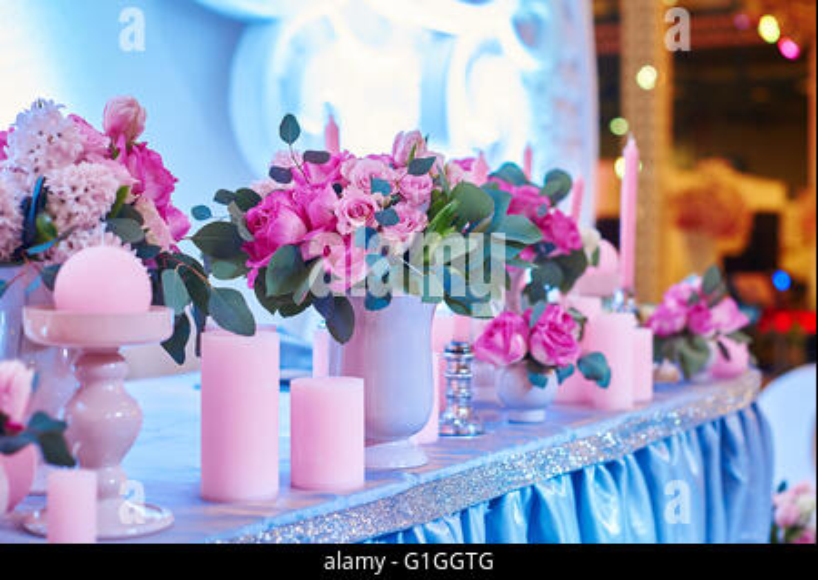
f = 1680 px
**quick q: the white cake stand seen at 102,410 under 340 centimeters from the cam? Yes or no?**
Yes.

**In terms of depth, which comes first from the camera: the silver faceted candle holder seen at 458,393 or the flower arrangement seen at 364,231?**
The flower arrangement.

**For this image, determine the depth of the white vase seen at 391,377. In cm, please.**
About 167.9 centimeters.

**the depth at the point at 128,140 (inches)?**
About 62.8 inches.

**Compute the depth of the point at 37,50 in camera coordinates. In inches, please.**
About 82.1 inches.

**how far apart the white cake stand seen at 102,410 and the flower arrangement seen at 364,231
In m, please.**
About 0.316 meters.

